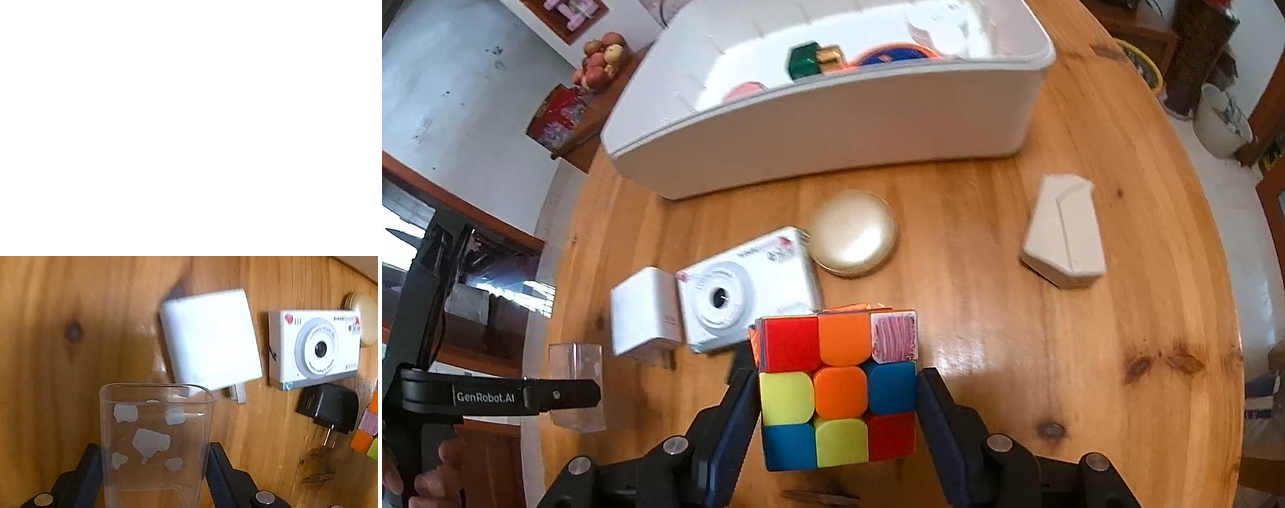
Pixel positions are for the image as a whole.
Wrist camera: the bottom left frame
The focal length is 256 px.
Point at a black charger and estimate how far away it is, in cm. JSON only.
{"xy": [328, 408], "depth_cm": 16.8}
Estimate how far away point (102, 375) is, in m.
0.171
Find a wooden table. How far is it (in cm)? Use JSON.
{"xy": [51, 272], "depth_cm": 15.9}
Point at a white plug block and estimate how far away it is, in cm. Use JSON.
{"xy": [210, 339], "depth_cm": 14.3}
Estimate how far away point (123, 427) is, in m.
0.103
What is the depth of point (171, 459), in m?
0.107
